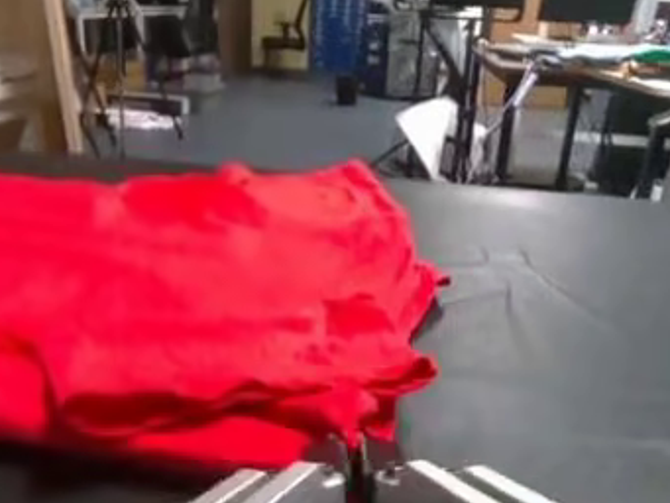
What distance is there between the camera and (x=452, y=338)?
0.345 m

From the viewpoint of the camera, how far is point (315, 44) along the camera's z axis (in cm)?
694.5

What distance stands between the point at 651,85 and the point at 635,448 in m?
1.303

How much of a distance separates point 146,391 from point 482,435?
139 mm

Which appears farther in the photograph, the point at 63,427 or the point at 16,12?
the point at 16,12

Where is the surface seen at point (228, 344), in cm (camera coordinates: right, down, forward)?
(-4.5, 4.0, 27.1)

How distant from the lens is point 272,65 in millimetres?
6990

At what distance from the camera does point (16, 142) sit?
125.4cm

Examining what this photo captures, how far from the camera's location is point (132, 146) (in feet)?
13.065

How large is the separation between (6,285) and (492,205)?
38.8cm

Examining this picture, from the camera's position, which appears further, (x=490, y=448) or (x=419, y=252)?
(x=419, y=252)

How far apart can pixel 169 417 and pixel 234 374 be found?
0.096 ft

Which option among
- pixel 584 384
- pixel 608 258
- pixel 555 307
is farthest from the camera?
pixel 608 258

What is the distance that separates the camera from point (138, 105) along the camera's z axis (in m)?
4.719

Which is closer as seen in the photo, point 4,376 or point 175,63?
point 4,376

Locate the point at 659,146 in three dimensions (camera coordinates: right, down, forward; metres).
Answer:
(1.034, -0.332, 2.108)

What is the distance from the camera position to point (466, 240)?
48.1cm

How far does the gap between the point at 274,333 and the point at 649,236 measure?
34.9cm

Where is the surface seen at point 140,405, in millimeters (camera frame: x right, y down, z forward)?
(-72, 57, 234)

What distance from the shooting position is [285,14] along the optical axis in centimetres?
683.3

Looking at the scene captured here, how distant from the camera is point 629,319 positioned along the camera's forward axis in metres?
0.375

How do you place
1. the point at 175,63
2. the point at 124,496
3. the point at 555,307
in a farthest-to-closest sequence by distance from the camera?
the point at 175,63 > the point at 555,307 > the point at 124,496
